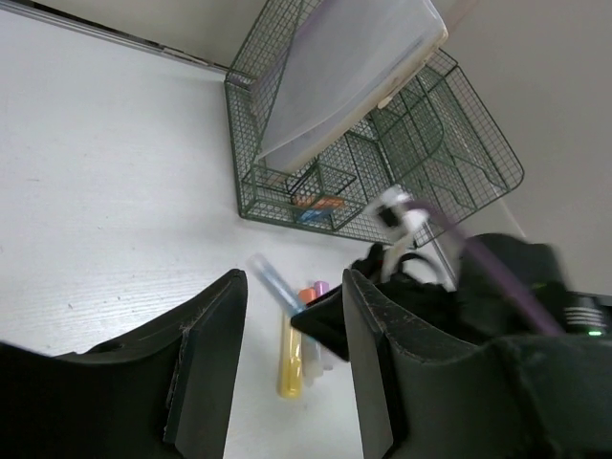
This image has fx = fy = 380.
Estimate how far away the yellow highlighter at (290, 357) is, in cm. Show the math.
True size ≈ 9.2 cm
Opposite edges: (290, 323), (290, 398)
Size in pixels = 398 - 323 = 75 px
Distance = focal length · true size / size in pixels = 380 · 9.2 / 75 = 46.6 cm
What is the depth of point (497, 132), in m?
0.781
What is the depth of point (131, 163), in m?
0.474
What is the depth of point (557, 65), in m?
0.697
